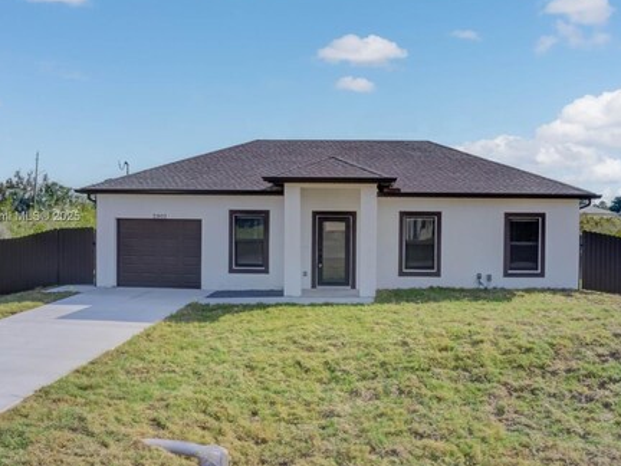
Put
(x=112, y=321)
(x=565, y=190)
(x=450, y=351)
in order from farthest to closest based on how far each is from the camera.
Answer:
(x=565, y=190) > (x=112, y=321) > (x=450, y=351)

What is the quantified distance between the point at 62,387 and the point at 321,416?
337 cm

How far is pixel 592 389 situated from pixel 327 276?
8507 millimetres

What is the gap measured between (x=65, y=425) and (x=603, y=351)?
7.76 metres

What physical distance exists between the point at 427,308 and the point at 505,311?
158cm

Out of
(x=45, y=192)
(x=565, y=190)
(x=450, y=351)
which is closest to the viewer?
(x=450, y=351)

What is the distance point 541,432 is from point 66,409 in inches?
226

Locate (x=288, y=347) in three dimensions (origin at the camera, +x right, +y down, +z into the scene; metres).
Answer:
(-0.35, 1.86, 10.15)

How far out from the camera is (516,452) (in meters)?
7.16

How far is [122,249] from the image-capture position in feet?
55.2

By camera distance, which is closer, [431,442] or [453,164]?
[431,442]

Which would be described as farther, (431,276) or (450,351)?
(431,276)

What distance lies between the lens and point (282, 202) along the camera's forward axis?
1626 centimetres

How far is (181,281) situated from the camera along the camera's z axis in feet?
54.7

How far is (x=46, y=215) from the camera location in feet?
106

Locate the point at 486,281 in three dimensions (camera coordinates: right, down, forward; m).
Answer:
(4.61, 1.26, 15.91)

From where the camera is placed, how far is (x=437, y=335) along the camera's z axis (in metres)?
10.4

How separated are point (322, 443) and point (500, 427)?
2273 millimetres

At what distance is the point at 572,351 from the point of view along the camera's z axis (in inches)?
379

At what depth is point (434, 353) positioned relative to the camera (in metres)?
9.68

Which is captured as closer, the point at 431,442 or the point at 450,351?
the point at 431,442

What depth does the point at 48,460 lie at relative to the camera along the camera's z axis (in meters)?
6.16

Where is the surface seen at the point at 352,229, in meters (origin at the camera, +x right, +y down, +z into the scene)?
(1.12, -0.09, 16.09)
